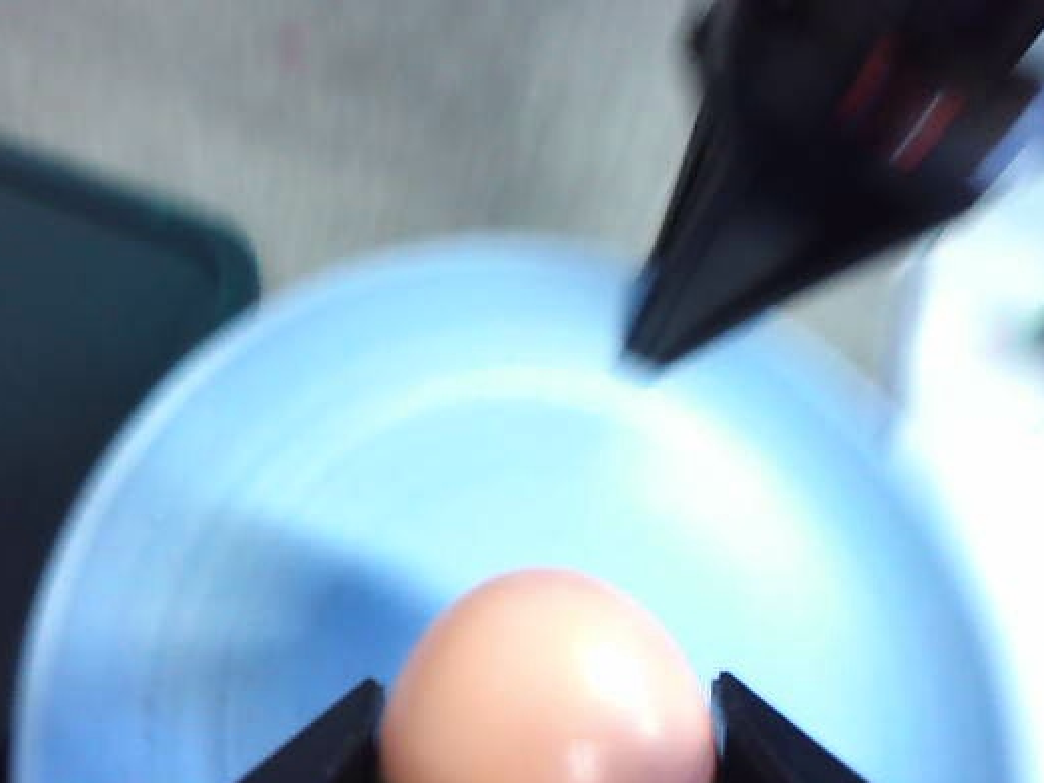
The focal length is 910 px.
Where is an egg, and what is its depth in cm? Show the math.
Pixel: (547, 733)
Edges: (380, 766), (715, 766)
Apparent size = 715 - 380 = 335 px
Real size ~ 3.8 cm
Distance = focal length * real size / apparent size = 910 * 3.8 / 335 = 10.3 cm
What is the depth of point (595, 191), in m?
0.358
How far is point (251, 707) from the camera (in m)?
0.212
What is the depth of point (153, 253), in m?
0.299
